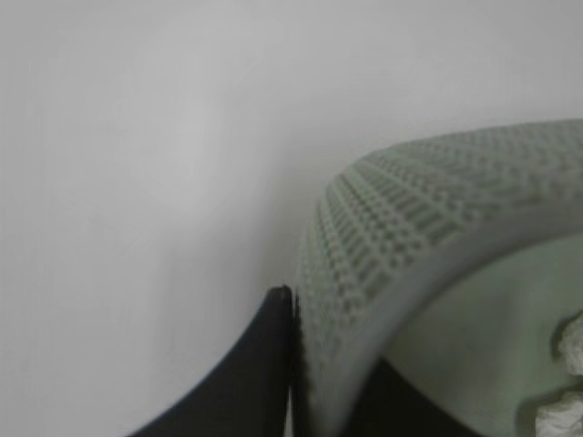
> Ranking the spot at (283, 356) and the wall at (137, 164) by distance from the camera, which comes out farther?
The wall at (137, 164)
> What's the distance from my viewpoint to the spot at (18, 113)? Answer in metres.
0.213 m
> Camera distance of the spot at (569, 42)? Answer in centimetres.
24.4 cm
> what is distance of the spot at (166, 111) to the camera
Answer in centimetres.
22.2 cm
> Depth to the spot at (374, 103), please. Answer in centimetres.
23.5 cm
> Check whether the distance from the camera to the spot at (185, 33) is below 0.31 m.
Yes
